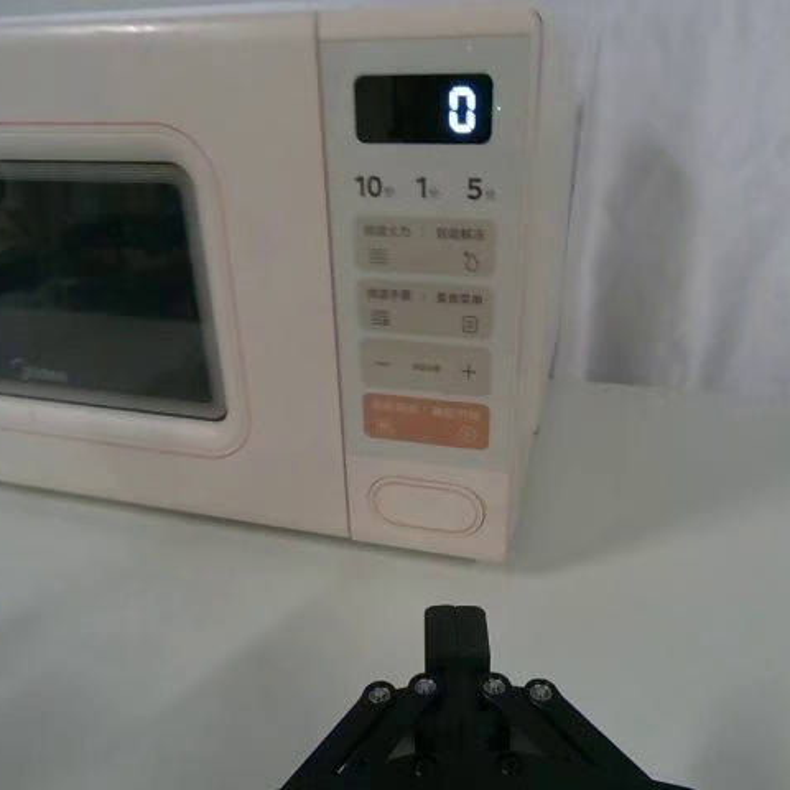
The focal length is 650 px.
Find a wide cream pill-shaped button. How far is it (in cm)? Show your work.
Pixel: (423, 506)
Edge pixels: (368, 495), (484, 514)
Span in the image = √((484 - 368)² + (514 - 495)²) = 118 px
True span ≈ 5.7 cm
Distance from the camera = focal length · true span / span in the image = 650 · 5.7 / 118 = 31.4 cm
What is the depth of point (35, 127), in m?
0.277
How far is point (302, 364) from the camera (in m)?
0.298
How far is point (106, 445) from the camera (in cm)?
35.1
